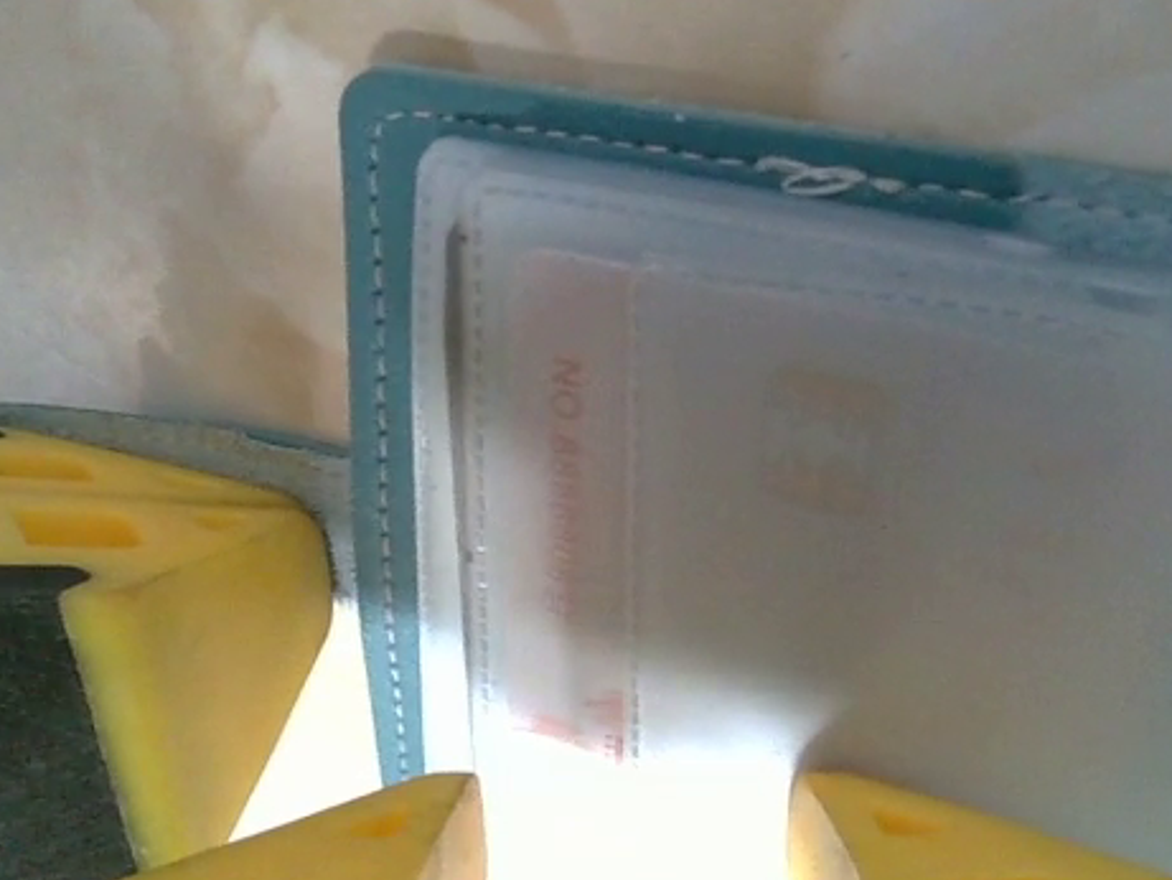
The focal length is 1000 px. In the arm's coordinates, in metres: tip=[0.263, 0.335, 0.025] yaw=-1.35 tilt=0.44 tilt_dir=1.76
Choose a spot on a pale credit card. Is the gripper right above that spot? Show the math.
Pale credit card: at (588, 507)
Where the gripper would land: (680, 756)
Error right in the picture ≈ -0.009 m
Error up in the picture ≈ 0.027 m
Picture right, in the arm's axes = (cos(yaw), sin(yaw)) = (cos(-1.35), sin(-1.35)) = (0.219, -0.976)
Picture up, in the arm's axes = (-sin(yaw), cos(yaw)) = (0.976, 0.219)
Move = error right * picture right + error up * picture up = -0.009 * (0.219, -0.976) + 0.027 * (0.976, 0.219) = (0.024, 0.015) m
Target = tip + move = (0.263, 0.335) + (0.024, 0.015) = (0.287, 0.350) m
Length of the move = sqrt(0.024^2 + 0.015^2) = 0.028 m
Lined up (within 0.02 m)? 0.028 >= 0.02, so no
